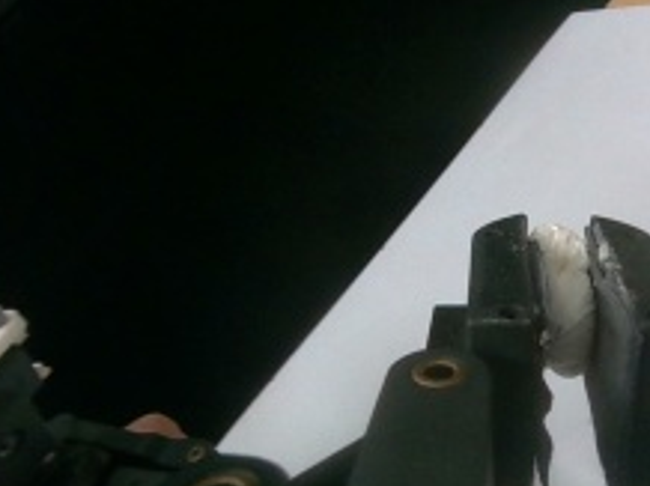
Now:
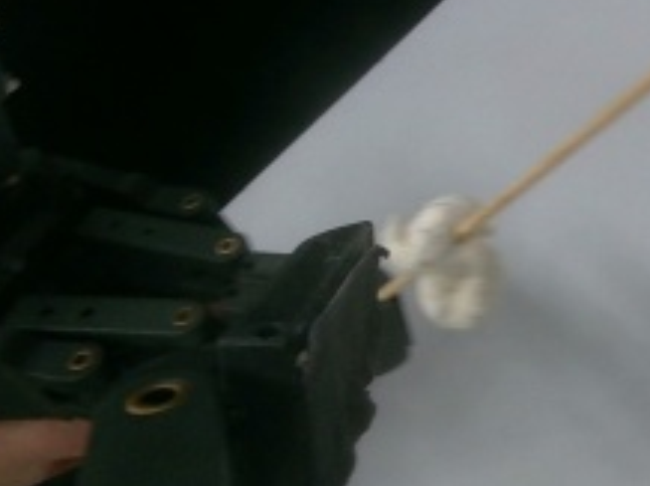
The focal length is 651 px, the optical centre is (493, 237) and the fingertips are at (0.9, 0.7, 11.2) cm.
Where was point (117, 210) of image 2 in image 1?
[136, 468]
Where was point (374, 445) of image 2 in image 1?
out of view
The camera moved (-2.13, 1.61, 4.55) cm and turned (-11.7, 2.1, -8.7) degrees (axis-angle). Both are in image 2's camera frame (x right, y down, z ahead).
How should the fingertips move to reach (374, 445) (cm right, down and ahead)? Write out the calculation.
In image 1: out of view, so can't triangulate
Depth by eye: about 25.5 cm
Right of the camera = (x - centre x) * depth / focal length = (374 - 493) * 25.5 / 651 = -4.7 cm
Down from the camera = (y - centre y) * depth / focal length = (445 - 237) * 25.5 / 651 = 8.1 cm
From the fingertips = (right, down, depth) - fingertips = (-4.7, 8.1, 25.5) - (0.9, 0.7, 11.2) = (-5.6, 7.4, 14.3) cm
Is that point where the fingertips would close? no
